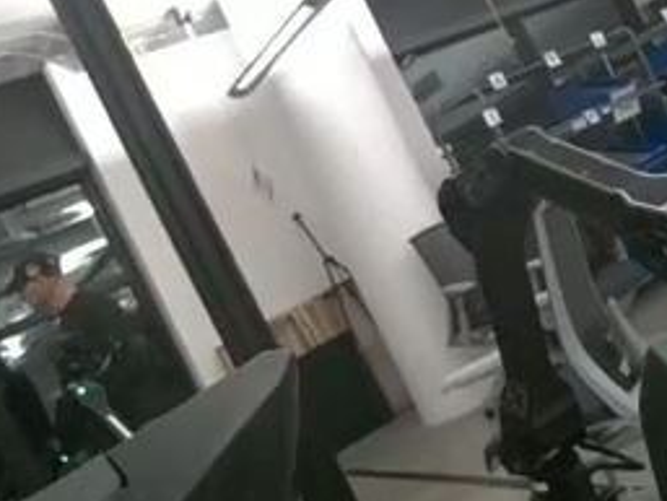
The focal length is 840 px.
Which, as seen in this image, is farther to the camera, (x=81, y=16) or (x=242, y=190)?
(x=242, y=190)

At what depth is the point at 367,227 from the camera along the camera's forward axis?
4.342 metres

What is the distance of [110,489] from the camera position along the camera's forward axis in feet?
0.227

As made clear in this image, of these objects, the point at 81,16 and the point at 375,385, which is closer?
the point at 81,16

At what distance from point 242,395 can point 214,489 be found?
0.018 metres

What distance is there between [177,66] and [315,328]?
157.4 cm

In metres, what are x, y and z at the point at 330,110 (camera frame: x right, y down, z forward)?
(-0.005, -0.733, 4.410)

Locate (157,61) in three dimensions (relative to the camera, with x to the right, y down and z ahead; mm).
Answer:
(-916, -996, 4491)

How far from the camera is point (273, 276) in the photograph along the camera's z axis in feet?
14.797

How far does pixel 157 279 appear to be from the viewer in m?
4.078

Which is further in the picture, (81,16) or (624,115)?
(624,115)

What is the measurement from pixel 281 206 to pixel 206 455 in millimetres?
4504

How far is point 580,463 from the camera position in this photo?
948 mm

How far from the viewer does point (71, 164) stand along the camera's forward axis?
4.401 metres

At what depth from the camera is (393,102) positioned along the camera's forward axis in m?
4.422

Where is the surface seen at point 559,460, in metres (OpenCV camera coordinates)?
(0.261, 0.242, 0.952)

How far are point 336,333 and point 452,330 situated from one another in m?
0.705

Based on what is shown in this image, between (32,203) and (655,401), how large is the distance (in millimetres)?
4474

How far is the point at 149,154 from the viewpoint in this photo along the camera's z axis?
0.796m

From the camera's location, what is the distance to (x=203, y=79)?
178.08 inches

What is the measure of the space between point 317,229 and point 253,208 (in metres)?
0.365
